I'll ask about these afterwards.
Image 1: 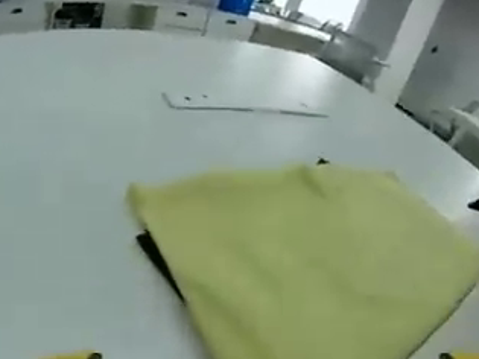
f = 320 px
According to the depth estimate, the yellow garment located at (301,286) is 21.4 cm from the camera.
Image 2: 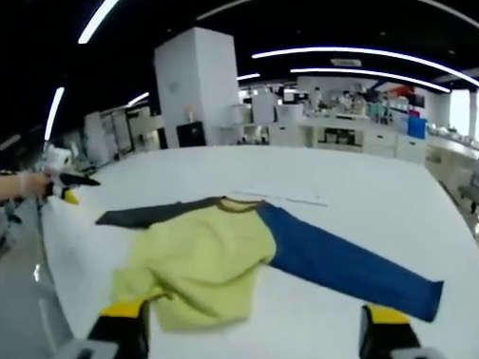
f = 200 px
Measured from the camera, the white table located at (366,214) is 40.6 cm away.
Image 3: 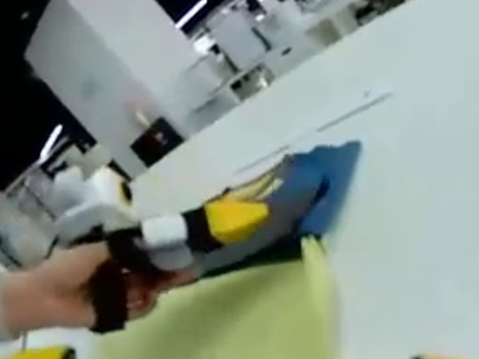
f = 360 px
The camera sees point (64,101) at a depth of 331.2 cm.
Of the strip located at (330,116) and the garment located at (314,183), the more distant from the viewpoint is the strip.
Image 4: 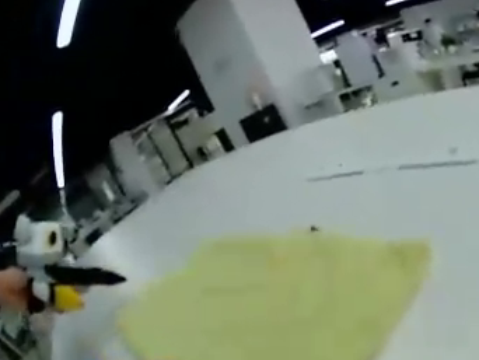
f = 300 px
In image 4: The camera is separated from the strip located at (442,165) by 31.3 cm.
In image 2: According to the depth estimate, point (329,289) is 24.4 cm from the camera.
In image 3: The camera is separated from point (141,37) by 308.1 cm.
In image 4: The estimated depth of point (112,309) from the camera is 46.8 cm.
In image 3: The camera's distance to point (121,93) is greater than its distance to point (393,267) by 279.4 cm.
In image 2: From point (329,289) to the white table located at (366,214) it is 25.0 cm.
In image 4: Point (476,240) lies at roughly 16.9 cm from the camera.
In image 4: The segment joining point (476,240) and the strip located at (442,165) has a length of 17.5 cm.
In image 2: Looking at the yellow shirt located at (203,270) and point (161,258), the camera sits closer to the yellow shirt located at (203,270).
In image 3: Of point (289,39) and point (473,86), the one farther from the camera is point (289,39).
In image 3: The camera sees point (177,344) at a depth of 29.7 cm.
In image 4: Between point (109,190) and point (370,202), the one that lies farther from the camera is point (109,190).
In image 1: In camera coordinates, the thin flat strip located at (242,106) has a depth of 48.7 cm.
